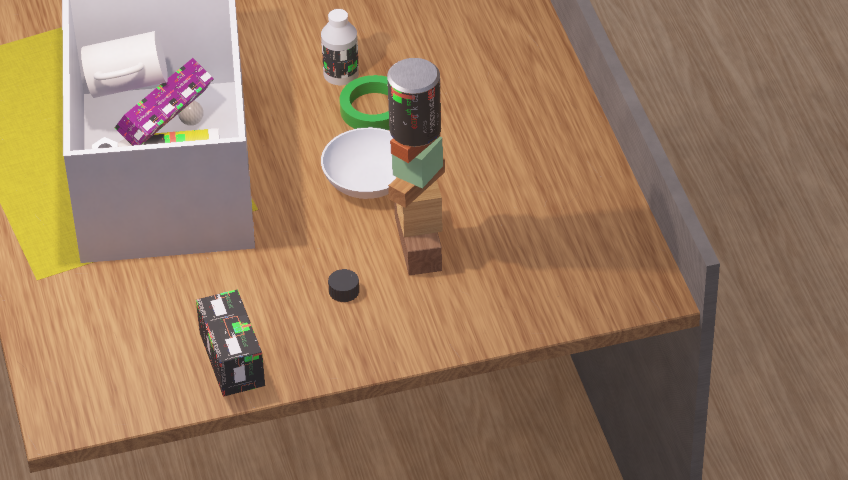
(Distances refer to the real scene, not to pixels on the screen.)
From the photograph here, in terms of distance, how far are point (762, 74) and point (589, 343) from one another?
1563mm

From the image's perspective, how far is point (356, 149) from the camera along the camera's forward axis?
4151 millimetres

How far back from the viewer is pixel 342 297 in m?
3.942

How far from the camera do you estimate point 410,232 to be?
3963 mm

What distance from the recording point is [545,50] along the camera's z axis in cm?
433.0

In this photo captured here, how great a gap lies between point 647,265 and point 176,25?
2.721 ft

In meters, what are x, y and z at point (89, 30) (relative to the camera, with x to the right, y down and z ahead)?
(-0.518, -0.324, 4.181)

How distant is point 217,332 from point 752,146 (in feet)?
5.509

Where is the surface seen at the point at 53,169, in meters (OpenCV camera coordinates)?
(-0.570, -0.108, 4.157)

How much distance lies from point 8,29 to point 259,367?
0.902 meters

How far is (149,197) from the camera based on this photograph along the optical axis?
393.3cm

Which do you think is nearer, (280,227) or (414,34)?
(280,227)

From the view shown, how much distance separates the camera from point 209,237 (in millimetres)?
4003

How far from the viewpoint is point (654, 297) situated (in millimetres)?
3943

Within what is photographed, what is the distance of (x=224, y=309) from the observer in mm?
3843

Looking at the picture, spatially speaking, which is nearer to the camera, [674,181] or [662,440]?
[674,181]
